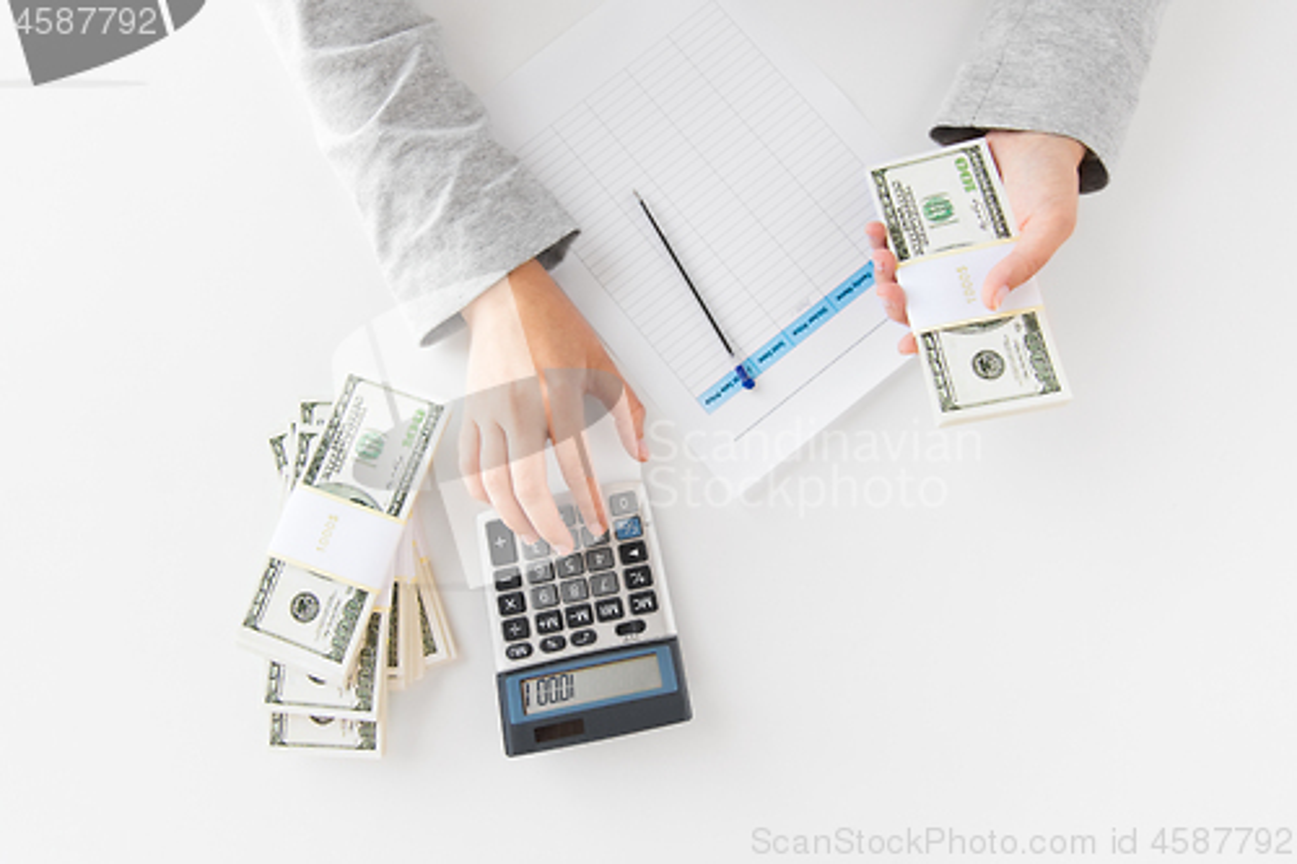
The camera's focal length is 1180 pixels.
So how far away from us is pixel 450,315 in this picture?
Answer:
65.2cm
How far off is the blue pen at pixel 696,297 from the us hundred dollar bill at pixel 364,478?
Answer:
21.0cm
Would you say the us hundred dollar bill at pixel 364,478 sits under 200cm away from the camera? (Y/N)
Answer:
Y
